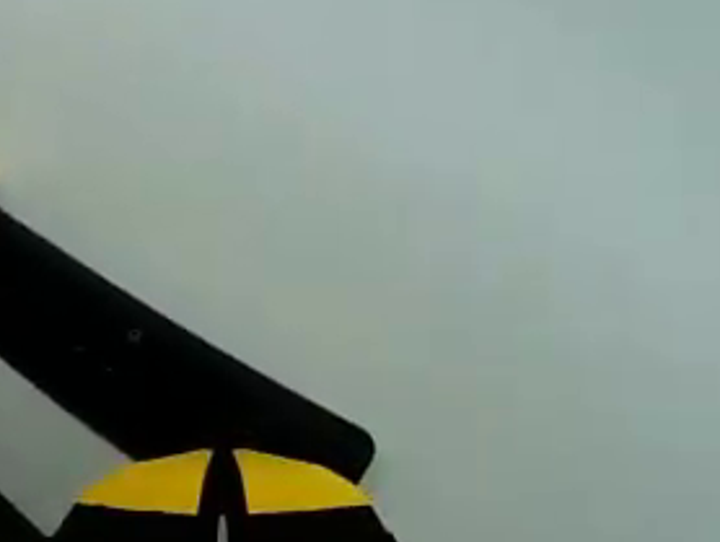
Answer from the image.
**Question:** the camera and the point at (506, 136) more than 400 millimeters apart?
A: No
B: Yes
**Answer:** A: No

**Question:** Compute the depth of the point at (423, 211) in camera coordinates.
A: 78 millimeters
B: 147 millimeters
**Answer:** B: 147 millimeters

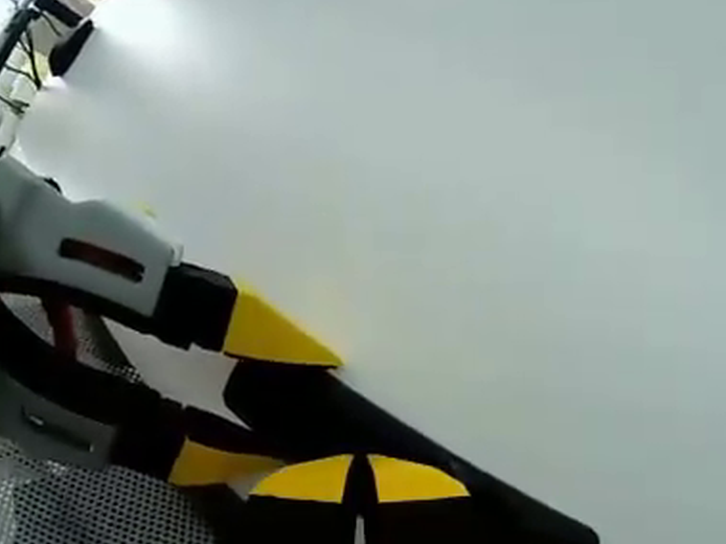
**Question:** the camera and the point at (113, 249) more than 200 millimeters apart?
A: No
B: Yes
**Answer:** A: No

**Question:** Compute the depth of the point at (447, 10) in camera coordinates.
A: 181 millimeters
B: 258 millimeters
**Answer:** A: 181 millimeters

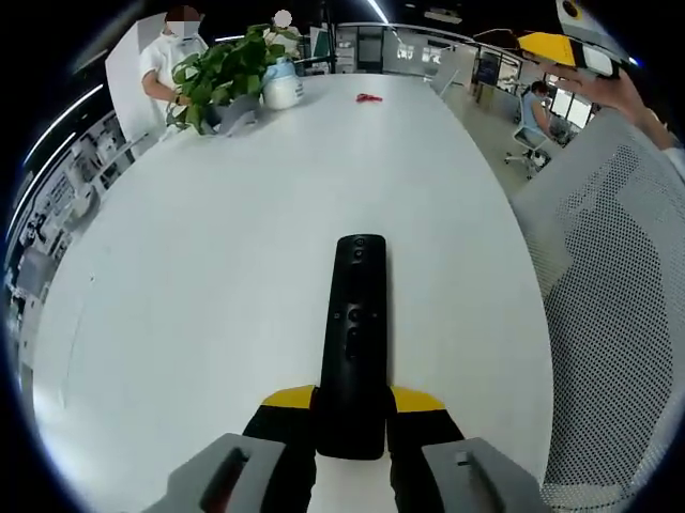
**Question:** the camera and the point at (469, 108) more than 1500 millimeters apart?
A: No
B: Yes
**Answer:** B: Yes

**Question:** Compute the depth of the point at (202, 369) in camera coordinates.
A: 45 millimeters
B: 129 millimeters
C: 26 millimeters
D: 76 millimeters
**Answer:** B: 129 millimeters

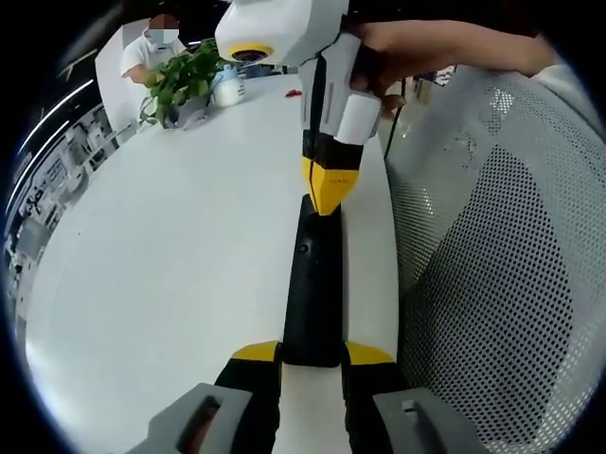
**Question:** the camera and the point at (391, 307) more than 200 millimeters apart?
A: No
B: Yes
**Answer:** A: No

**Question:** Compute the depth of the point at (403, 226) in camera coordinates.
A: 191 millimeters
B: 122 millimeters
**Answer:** A: 191 millimeters

